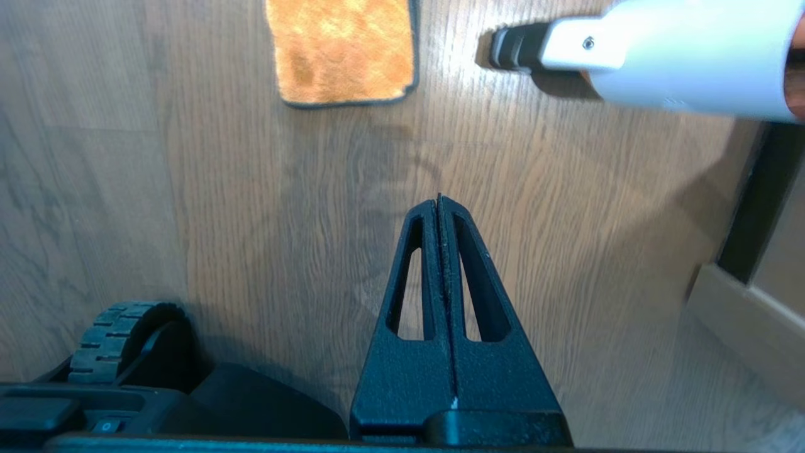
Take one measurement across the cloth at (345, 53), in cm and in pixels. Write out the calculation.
True size: about 14.1 cm
Opposite edges: (273, 53), (416, 53)
Apparent size = 416 - 273 = 143 px
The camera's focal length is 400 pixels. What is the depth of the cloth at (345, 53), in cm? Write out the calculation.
Distance from the camera = focal length * true size / apparent size = 400 * 14.1 / 143 = 39.4 cm
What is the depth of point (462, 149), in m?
0.427
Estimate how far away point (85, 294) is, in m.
0.515
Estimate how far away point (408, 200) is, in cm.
45.0
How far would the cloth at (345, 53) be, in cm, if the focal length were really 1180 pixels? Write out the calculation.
Distance from the camera = focal length * true size / apparent size = 1180 * 14.1 / 143 = 116.3 cm
